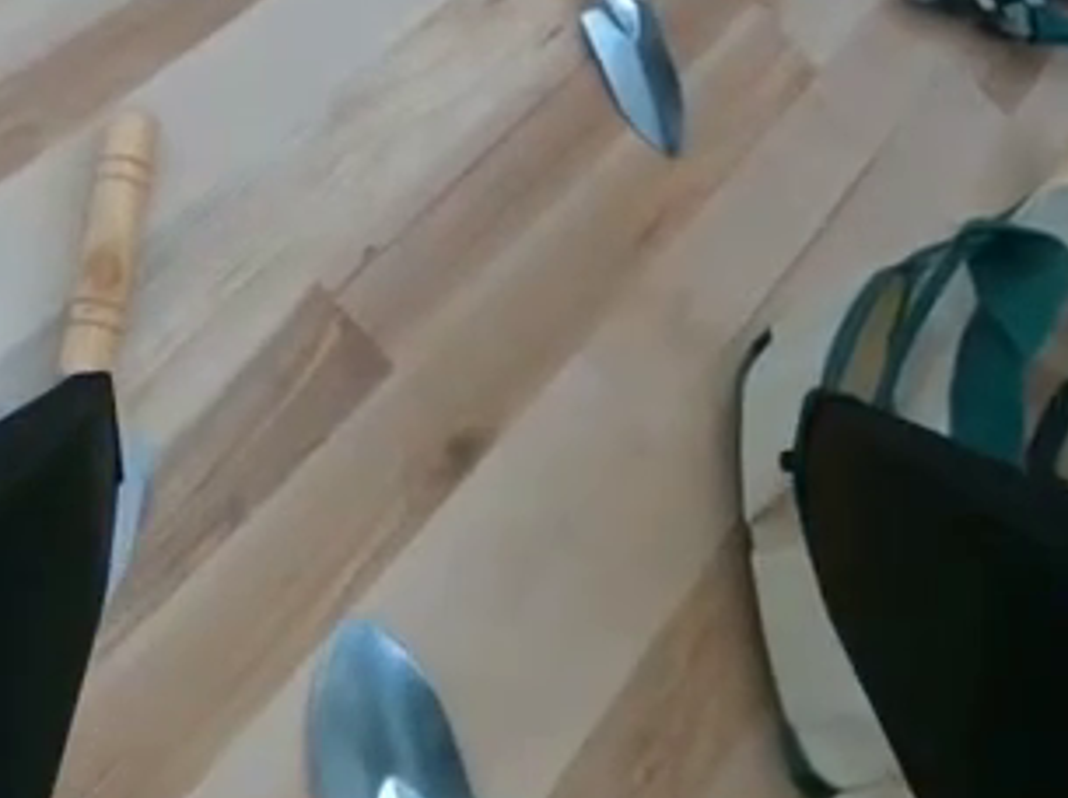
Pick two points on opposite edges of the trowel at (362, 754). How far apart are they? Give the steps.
Real size ≈ 4.6 cm
Edge pixels: (310, 772), (450, 726)
Size in pixels = √((450 − 310)² + (772 − 726)²) = 147 px
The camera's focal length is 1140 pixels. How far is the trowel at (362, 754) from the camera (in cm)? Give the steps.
Depth = focal length × real size ÷ size in pixels = 1140 × 4.6 ÷ 147 = 35.7 cm
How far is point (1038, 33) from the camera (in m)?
0.583
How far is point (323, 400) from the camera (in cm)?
38.0
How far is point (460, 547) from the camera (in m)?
0.381
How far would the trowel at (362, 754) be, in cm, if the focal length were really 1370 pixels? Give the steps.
Depth = focal length × real size ÷ size in pixels = 1370 × 4.6 ÷ 147 = 42.9 cm
